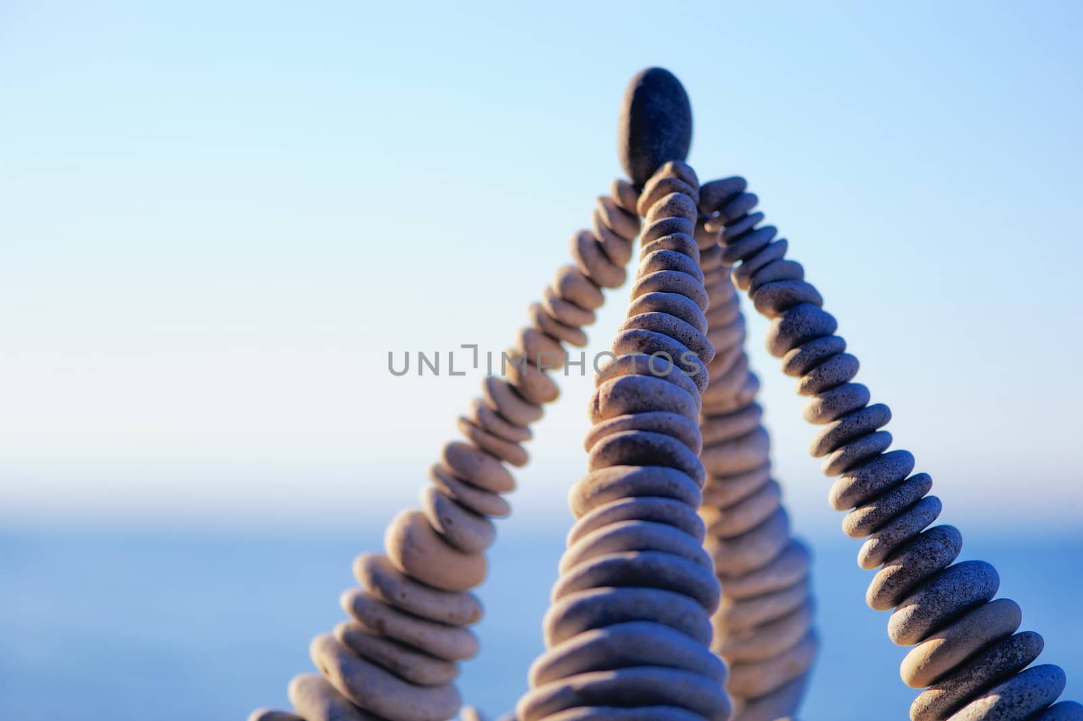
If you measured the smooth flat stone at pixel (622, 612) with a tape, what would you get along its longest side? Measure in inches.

2 in.

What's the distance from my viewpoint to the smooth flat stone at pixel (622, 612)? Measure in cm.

44 cm.

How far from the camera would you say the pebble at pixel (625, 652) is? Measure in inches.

17 in.

